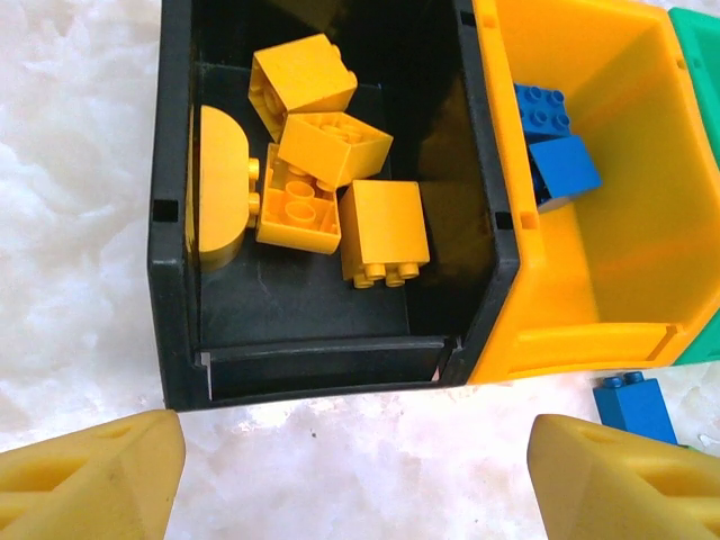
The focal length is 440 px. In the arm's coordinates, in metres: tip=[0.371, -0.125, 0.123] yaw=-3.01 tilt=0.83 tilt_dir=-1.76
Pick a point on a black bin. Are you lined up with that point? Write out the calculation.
Black bin: at (170, 281)
Going straight down, the gripper lands at: (272, 426)
Gap right in the image ≈ -0.043 m
Gap up in the image ≈ 0.039 m
Image right, in the arm's axes = (cos(yaw), sin(yaw)) = (cos(-3.01), sin(-3.01)) = (-0.991, -0.131)
Image up, in the arm's axes = (-sin(yaw), cos(yaw)) = (0.131, -0.991)
Move = gap right * image right + gap up * image up = -0.043 * (-0.991, -0.131) + 0.039 * (0.131, -0.991) = (0.048, -0.033) m
Target = tip + move = (0.371, -0.125) + (0.048, -0.033) = (0.419, -0.158) m
Length of the move = sqrt(0.048^2 + (-0.033)^2) = 0.058 m
Lined up (within 0.02 m)? 0.058 >= 0.02, so no
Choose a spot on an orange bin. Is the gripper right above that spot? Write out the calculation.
Orange bin: at (586, 336)
Going straight down, the gripper lands at: (272, 426)
Gap right in the image ≈ 0.130 m
Gap up in the image ≈ 0.038 m
Image right, in the arm's axes = (cos(yaw), sin(yaw)) = (cos(-3.01), sin(-3.01)) = (-0.991, -0.131)
Image up, in the arm's axes = (-sin(yaw), cos(yaw)) = (0.131, -0.991)
Move = gap right * image right + gap up * image up = 0.130 * (-0.991, -0.131) + 0.038 * (0.131, -0.991) = (-0.124, -0.055) m
Target = tip + move = (0.371, -0.125) + (-0.124, -0.055) = (0.247, -0.180) m
Length of the move = sqrt((-0.124)^2 + (-0.055)^2) = 0.136 m
Lined up (within 0.02 m)? 0.136 >= 0.02, so no
